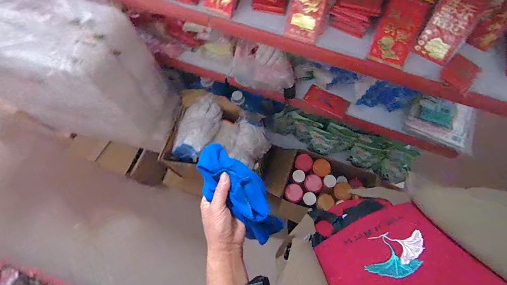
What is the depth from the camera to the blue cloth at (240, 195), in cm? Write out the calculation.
Edges: (200, 154), (283, 229)
Real span across the view ≈ 19.0 cm
Apparent span = √((283 − 200)² + (229 − 154)²) = 112 px
Focal length ≈ 260 px
Distance from the camera = focal length × real span / apparent span = 260 × 19.0 / 112 = 44.1 cm
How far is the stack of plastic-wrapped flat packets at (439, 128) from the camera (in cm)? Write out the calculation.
Edges: (407, 114), (472, 134)
Real span across the view ≈ 23.3 cm
Apparent span = √((472 − 407)² + (134 − 114)²) = 68 px
Distance from the camera = focal length × real span / apparent span = 260 × 23.3 / 68 = 89.1 cm
